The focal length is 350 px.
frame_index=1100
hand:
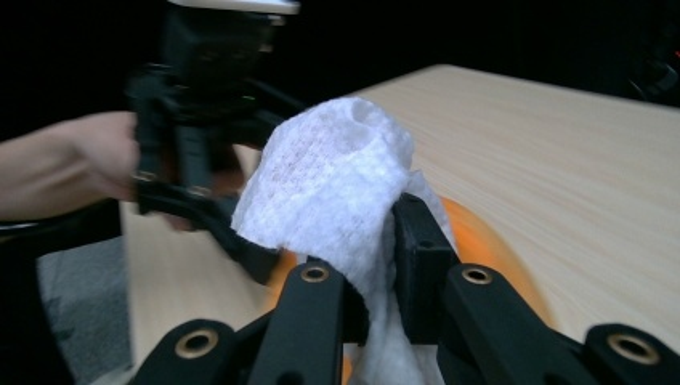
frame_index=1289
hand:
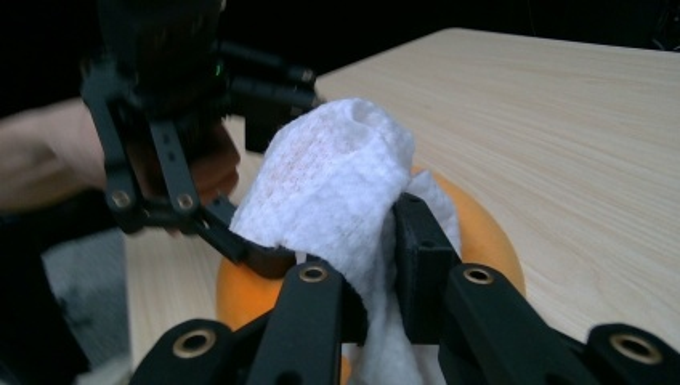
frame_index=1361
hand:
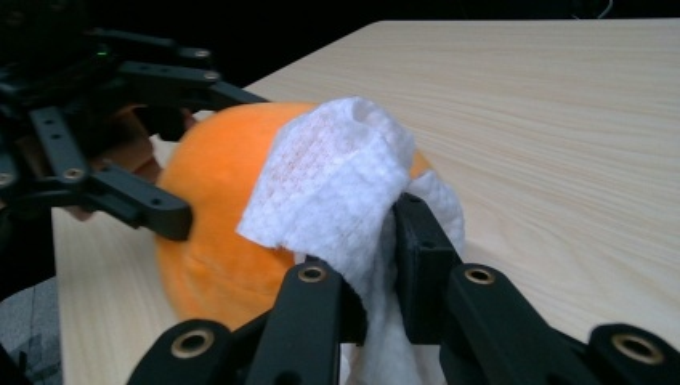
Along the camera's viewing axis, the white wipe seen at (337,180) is 8.3 cm out.
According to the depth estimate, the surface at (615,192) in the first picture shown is 30.4 cm from the camera.
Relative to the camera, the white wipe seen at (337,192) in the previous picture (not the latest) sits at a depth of 8.3 cm.
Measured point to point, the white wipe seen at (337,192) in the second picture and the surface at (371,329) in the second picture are 3.2 cm apart.
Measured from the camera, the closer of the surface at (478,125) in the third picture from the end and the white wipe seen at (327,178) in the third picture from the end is the white wipe seen at (327,178) in the third picture from the end.
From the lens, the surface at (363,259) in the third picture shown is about 7.9 cm away.
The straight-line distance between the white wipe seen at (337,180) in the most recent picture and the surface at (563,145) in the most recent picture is 23.6 cm.
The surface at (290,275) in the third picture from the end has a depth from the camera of 7.0 cm.
